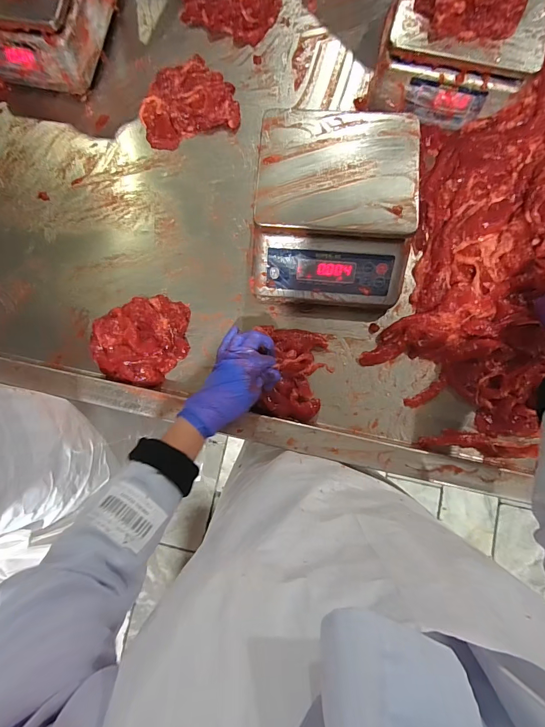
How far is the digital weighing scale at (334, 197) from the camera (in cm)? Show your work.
Opposite edges: (334, 111), (334, 306)
Real span ≈ 29.3 cm
Span in the image = 306 - 111 = 195 px
Focal length ≈ 360 px
Depth = focal length × real span / span in the image = 360 × 29.3 / 195 = 54.1 cm
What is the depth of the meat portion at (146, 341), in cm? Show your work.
Opposite edges: (90, 343), (188, 343)
Real span ≈ 15.7 cm
Span in the image = 188 - 90 = 98 px
Depth = focal length × real span / span in the image = 360 × 15.7 / 98 = 57.7 cm
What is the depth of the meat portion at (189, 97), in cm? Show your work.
Opposite edges: (139, 117), (235, 89)
Real span ≈ 18.0 cm
Span in the image = √((235 - 139)² + (117 - 89)²) = 100 px
Depth = focal length × real span / span in the image = 360 × 18.0 / 100 = 64.8 cm
